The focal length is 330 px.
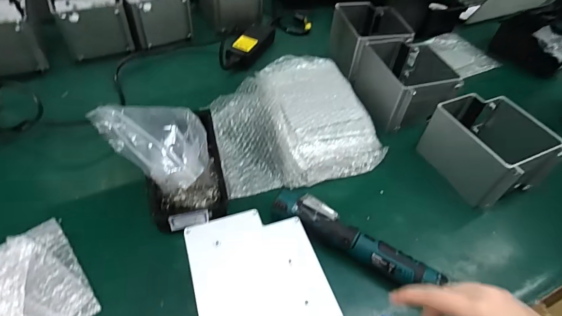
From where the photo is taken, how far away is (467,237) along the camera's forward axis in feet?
1.682

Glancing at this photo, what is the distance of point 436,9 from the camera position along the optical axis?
2.869 ft

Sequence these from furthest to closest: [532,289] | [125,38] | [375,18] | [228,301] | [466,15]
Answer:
[466,15] > [375,18] > [125,38] > [532,289] > [228,301]

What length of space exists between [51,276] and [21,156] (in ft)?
0.736

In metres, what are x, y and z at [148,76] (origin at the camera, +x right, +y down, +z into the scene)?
(-0.283, -0.175, 0.719)

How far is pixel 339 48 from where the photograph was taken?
29.57 inches

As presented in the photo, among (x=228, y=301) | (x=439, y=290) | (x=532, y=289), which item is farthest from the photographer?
(x=532, y=289)

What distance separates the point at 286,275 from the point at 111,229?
28.4 cm

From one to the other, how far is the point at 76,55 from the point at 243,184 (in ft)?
1.514

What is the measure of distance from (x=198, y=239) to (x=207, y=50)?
520mm

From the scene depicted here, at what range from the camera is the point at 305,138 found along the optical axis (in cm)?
52.6

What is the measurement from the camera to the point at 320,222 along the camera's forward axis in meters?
0.455

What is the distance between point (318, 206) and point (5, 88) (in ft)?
1.894

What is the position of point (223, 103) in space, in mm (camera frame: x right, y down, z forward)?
(-105, -101, 617)

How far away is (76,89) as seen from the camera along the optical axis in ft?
2.146

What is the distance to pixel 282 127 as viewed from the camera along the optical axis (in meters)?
0.531

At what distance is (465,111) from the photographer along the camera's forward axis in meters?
0.577

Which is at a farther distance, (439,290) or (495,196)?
(495,196)

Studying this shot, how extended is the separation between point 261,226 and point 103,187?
0.301 meters

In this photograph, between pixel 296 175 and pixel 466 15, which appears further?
pixel 466 15

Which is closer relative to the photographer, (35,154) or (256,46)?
(35,154)

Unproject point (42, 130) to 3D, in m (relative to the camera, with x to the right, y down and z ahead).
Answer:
(-0.398, -0.046, 0.561)

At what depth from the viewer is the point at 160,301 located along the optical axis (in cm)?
41.1
